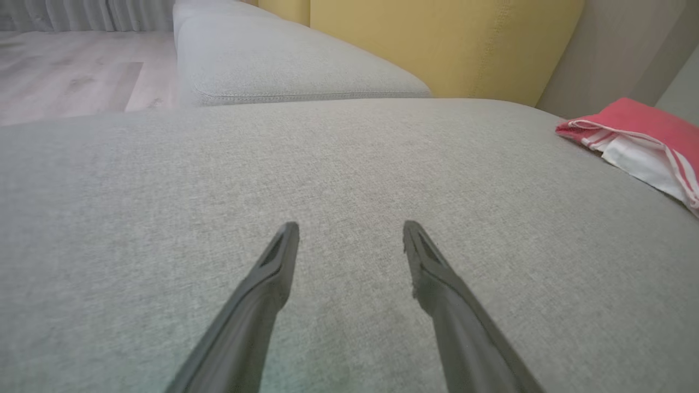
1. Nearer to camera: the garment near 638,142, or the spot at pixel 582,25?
The garment near 638,142 is in front.
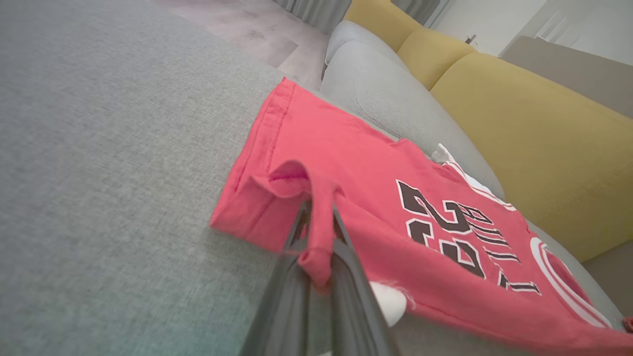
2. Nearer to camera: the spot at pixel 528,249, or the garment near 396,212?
The garment near 396,212 is in front.
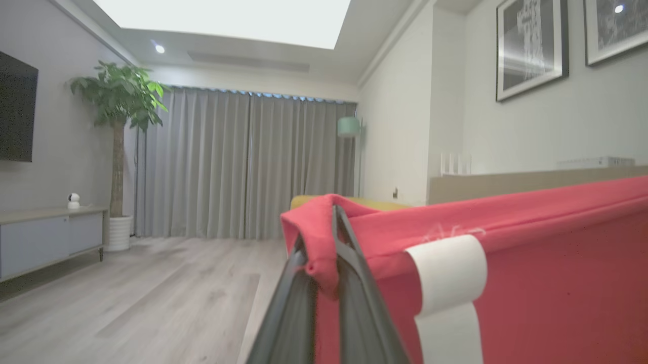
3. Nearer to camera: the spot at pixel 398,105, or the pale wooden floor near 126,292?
The pale wooden floor near 126,292 is in front.
